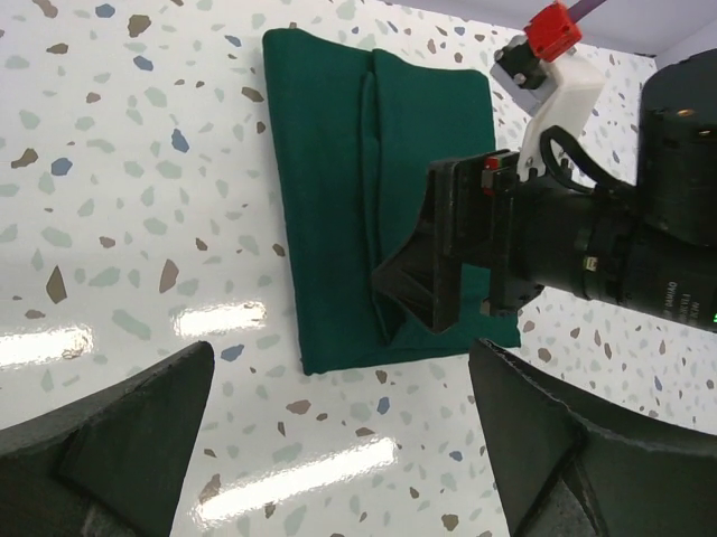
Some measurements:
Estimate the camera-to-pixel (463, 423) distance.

Approx. 43.4 centimeters.

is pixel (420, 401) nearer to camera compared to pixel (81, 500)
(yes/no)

No.

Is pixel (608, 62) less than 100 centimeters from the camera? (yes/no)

Yes.

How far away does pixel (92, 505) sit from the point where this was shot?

Approx. 7.9 centimeters.

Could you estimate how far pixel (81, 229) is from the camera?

Approx. 32.2 centimeters.

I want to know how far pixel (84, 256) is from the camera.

Approx. 32.0 centimeters.

